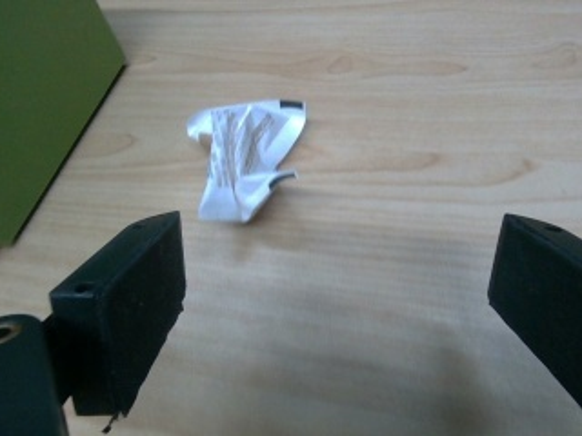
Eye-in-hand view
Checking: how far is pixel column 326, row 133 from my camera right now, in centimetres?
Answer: 17 centimetres
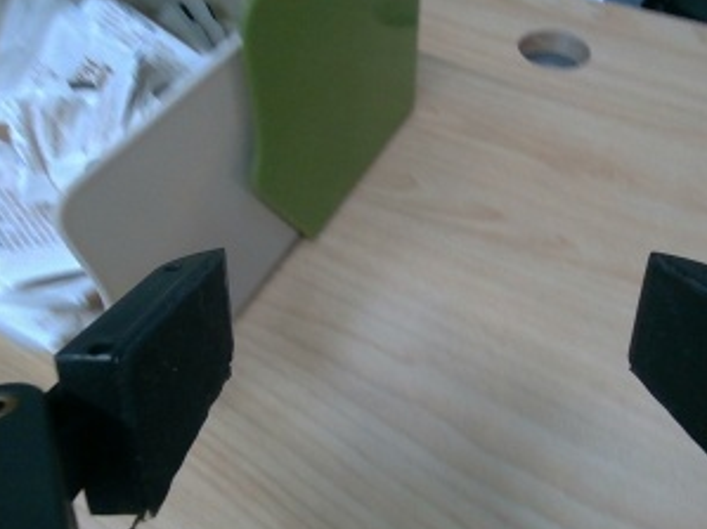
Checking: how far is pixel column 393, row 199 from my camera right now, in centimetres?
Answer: 27 centimetres
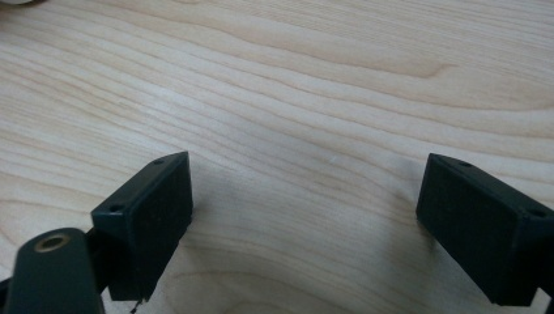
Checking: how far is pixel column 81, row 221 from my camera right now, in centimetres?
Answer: 10 centimetres
